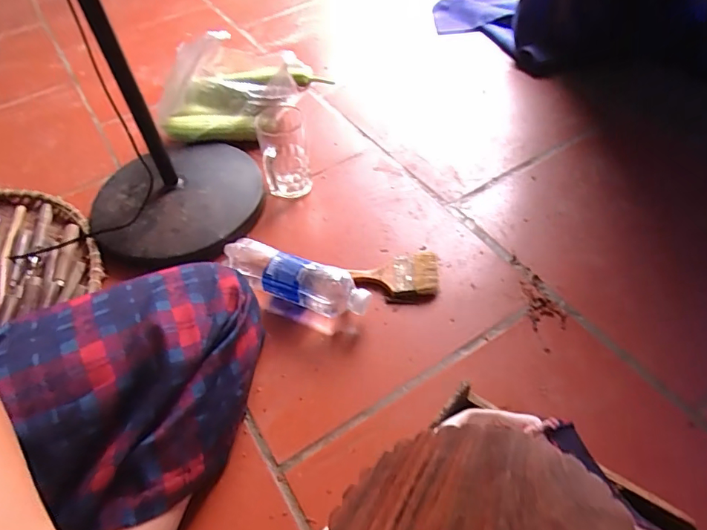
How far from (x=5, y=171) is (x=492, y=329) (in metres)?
0.96

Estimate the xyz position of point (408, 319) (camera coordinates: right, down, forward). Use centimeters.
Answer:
(7.3, 7.2, 63.2)

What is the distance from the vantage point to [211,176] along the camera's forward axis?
0.83 meters

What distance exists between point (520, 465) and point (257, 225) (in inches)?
23.91

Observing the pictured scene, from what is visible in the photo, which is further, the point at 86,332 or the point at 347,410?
the point at 347,410

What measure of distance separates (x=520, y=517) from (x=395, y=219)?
55.6 cm

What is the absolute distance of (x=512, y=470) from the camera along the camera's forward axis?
0.26 meters

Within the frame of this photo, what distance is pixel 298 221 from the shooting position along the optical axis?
2.577 ft

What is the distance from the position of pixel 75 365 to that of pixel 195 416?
0.12 meters

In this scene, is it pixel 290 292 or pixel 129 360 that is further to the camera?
pixel 290 292

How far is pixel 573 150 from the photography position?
0.83m

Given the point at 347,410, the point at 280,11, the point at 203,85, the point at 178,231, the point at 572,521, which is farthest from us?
the point at 280,11

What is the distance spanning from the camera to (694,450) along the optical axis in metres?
0.50

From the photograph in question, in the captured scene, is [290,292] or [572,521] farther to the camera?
[290,292]

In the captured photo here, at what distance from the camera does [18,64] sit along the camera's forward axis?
48.31 inches

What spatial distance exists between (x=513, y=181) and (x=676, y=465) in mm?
462

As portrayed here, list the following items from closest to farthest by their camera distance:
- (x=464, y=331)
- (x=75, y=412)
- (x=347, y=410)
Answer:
1. (x=75, y=412)
2. (x=347, y=410)
3. (x=464, y=331)

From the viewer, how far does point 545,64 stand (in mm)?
1024

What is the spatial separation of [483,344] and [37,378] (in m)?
0.48

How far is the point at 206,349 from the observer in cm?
48.7

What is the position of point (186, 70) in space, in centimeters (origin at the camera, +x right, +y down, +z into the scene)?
(-26.9, -31.3, 77.6)

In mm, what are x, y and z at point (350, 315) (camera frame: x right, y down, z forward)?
(-4, 65, 626)

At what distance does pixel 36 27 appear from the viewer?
1301 mm
